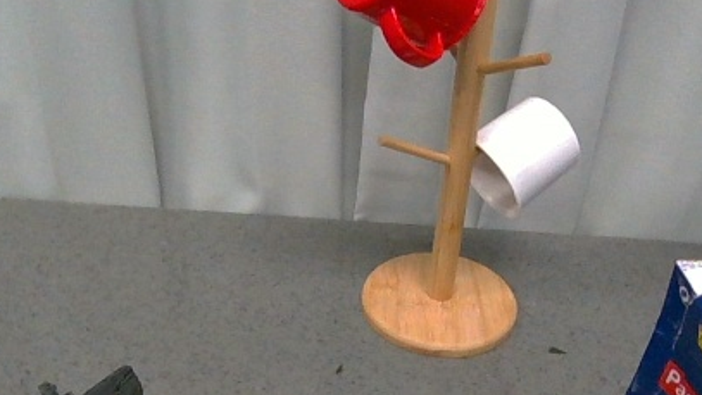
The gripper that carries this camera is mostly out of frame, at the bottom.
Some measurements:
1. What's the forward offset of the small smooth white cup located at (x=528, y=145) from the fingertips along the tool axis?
396 mm
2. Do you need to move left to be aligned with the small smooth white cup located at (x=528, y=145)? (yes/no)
No
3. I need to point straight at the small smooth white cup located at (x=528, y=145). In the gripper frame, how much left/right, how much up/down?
111 mm to the right, then 106 mm down
